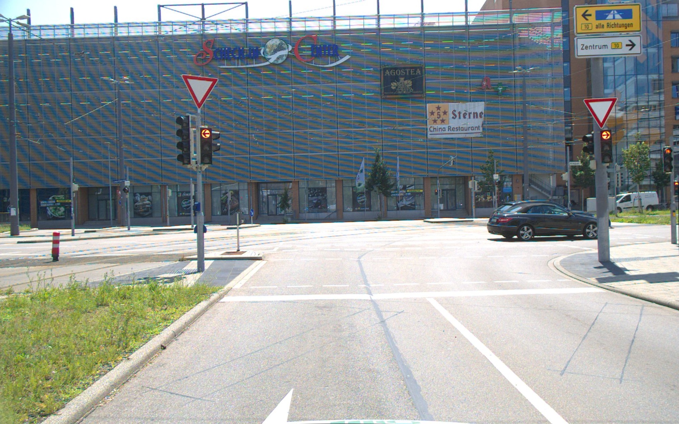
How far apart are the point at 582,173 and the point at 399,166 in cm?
2051

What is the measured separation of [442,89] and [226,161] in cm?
2891

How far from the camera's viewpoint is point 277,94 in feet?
227

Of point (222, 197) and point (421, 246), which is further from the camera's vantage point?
point (222, 197)

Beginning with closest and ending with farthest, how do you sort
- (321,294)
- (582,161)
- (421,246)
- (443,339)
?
(443,339) → (321,294) → (421,246) → (582,161)

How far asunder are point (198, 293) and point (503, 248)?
482 inches

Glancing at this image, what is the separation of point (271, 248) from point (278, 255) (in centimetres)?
286

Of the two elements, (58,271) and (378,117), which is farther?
(378,117)

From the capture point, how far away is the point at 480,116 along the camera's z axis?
2706 inches

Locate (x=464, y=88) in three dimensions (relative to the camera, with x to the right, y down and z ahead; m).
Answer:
(14.42, -13.83, 68.78)

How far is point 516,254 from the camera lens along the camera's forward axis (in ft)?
55.5

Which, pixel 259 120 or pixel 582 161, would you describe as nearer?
pixel 582 161

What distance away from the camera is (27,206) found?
7027 centimetres

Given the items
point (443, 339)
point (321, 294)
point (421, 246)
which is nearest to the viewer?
point (443, 339)

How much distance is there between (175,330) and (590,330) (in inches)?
199

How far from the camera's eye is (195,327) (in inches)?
289

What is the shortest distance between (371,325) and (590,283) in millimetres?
5749

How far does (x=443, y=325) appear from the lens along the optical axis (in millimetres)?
7397

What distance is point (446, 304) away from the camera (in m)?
8.98

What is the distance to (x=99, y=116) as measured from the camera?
2806 inches

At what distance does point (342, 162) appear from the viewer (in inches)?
2717

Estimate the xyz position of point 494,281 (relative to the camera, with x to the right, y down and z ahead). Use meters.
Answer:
(2.99, 1.39, 11.43)

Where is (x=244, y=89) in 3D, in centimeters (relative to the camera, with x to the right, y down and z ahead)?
(-1219, -1369, 6913)
